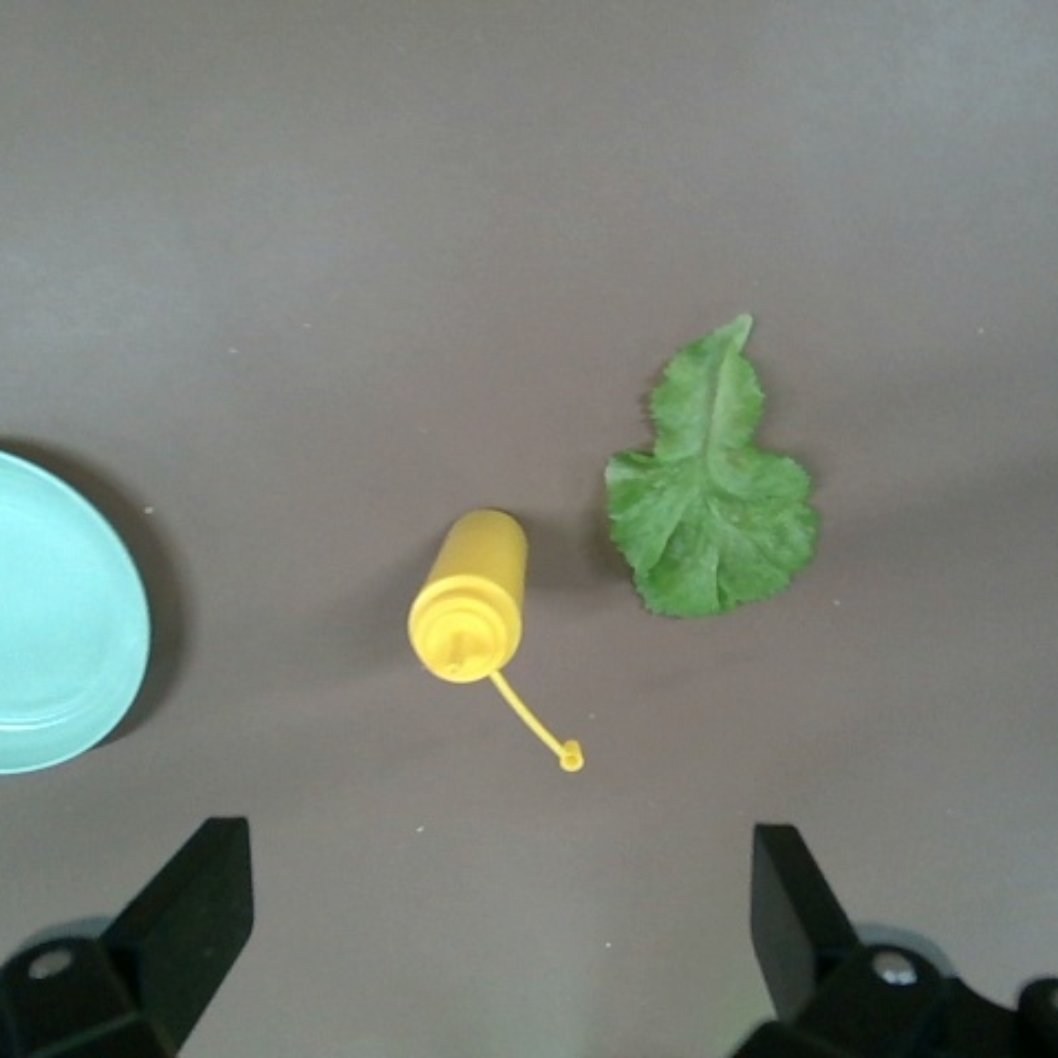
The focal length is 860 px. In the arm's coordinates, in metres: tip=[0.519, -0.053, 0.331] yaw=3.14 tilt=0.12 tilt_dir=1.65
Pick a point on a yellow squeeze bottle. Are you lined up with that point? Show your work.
Yellow squeeze bottle: at (463, 618)
Spot straight below the gripper: (534, 502)
Offset right in the picture: about -0.027 m
Offset up in the picture: about -0.019 m
Picture right, in the arm's axes = (cos(yaw), sin(yaw)) = (cos(3.14), sin(3.14)) = (-1.000, 0.002)
Picture up, in the arm's axes = (-sin(yaw), cos(yaw)) = (-0.002, -1.000)
Move = offset right * picture right + offset up * picture up = -0.027 * (-1.000, 0.002) + (-0.019) * (-0.002, -1.000) = (0.027, 0.019) m
New position = tip + move = (0.519, -0.053) + (0.027, 0.019) = (0.546, -0.034) m
Length of the move = sqrt(0.027^2 + 0.019^2) = 0.033 m
Lined up (within 0.02 m)? 0.033 >= 0.02, so no
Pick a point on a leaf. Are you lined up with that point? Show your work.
Leaf: at (715, 527)
Spot straight below the gripper: (534, 502)
Offset right in the picture: about 0.103 m
Offset up in the picture: about -0.015 m
Picture right, in the arm's axes = (cos(yaw), sin(yaw)) = (cos(3.14), sin(3.14)) = (-1.000, 0.002)
Picture up, in the arm's axes = (-sin(yaw), cos(yaw)) = (-0.002, -1.000)
Move = offset right * picture right + offset up * picture up = 0.103 * (-1.000, 0.002) + (-0.015) * (-0.002, -1.000) = (-0.103, 0.015) m
New position = tip + move = (0.519, -0.053) + (-0.103, 0.015) = (0.416, -0.038) m
Length of the move = sqrt((-0.103)^2 + 0.015^2) = 0.104 m
Lined up (within 0.02 m)? 0.104 >= 0.02, so no
